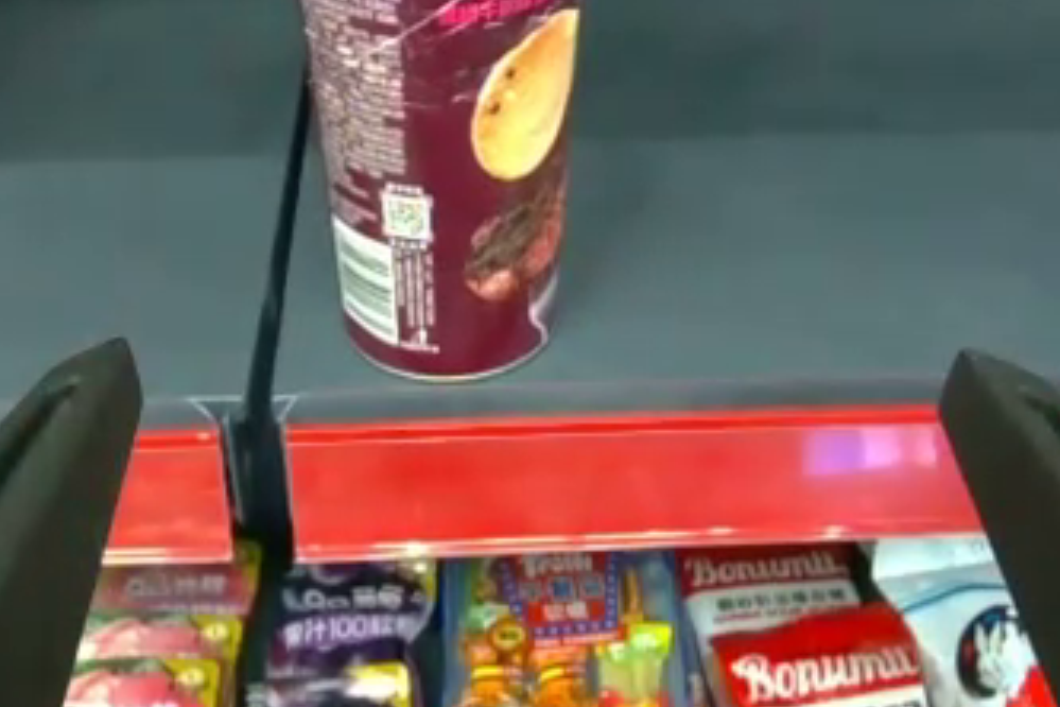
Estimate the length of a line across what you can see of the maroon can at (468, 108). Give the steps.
True size: about 6.3 cm
Endpoints: (313, 108), (571, 108)
Size in the image = 571 - 313 = 258 px
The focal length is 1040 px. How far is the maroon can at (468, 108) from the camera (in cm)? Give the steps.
Depth = focal length * true size / size in the image = 1040 * 6.3 / 258 = 25.4 cm
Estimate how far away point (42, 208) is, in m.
0.366
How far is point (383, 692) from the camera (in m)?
0.645
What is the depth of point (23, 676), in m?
0.090
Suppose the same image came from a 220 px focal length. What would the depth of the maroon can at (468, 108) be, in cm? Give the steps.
Depth = focal length * true size / size in the image = 220 * 6.3 / 258 = 5.4 cm
